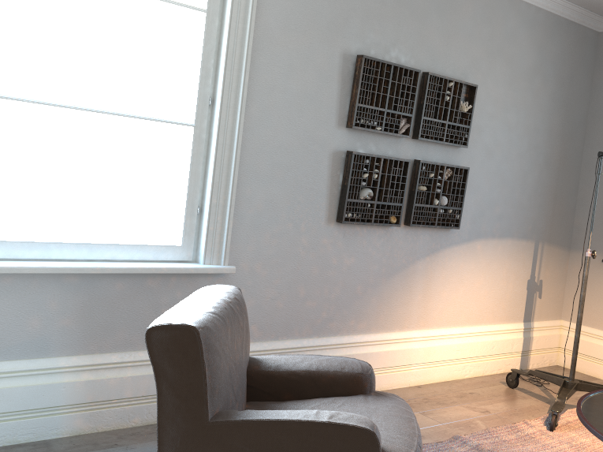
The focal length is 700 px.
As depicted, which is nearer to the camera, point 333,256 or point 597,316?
point 333,256

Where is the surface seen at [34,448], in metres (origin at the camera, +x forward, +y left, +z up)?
(3.05, 1.13, -0.94)

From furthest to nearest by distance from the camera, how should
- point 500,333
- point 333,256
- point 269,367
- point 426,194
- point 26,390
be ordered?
point 500,333 → point 426,194 → point 333,256 → point 26,390 → point 269,367

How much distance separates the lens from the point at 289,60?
12.1 ft

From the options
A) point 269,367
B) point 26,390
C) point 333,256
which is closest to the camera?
point 269,367

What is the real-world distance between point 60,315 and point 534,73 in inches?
142

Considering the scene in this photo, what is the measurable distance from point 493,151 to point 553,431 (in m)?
1.89

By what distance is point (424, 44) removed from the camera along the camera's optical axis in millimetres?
4251

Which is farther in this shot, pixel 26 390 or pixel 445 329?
pixel 445 329

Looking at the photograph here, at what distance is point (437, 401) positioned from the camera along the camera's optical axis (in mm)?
4263

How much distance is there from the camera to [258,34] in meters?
3.55

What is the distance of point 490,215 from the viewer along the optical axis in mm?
4841

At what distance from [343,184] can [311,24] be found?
0.90m

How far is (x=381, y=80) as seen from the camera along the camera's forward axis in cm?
400

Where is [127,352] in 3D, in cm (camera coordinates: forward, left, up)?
(336, 82, -59)

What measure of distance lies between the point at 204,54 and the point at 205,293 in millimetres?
1327

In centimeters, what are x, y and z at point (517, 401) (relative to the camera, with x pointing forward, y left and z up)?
(442, -137, -112)

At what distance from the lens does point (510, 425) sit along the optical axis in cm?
382

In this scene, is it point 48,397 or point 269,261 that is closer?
point 48,397

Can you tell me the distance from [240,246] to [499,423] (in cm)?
180

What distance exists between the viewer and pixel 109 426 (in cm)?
331

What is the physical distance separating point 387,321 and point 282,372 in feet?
5.50

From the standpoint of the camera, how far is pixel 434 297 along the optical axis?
4.60m
